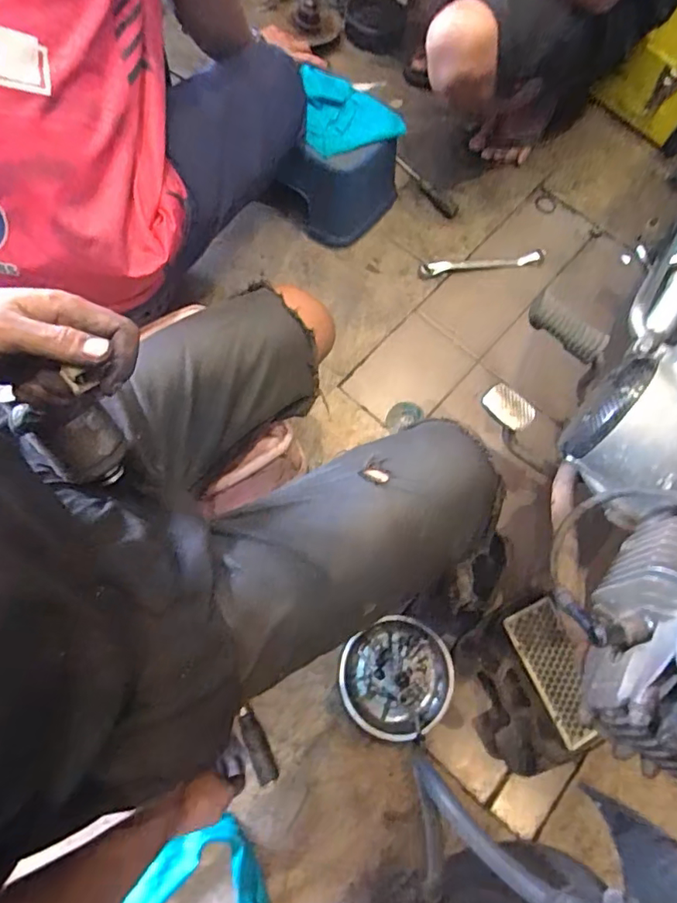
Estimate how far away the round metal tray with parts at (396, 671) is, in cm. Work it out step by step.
Edge pixels: (396, 615), (396, 743)
Actual span across the view: about 17.4 cm
Span in pixels = 743 - 615 = 128 px
Focal length: about 530 px
Depth = focal length * actual span / span in pixels = 530 * 17.4 / 128 = 72.0 cm
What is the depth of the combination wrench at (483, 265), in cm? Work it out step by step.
Edge pixels: (419, 272), (545, 256)
Actual span across the view: about 22.7 cm
Span in pixels = sqrt((545 - 419)^2 + (272 - 256)^2) = 127 px
Depth = focal length * actual span / span in pixels = 530 * 22.7 / 127 = 94.7 cm
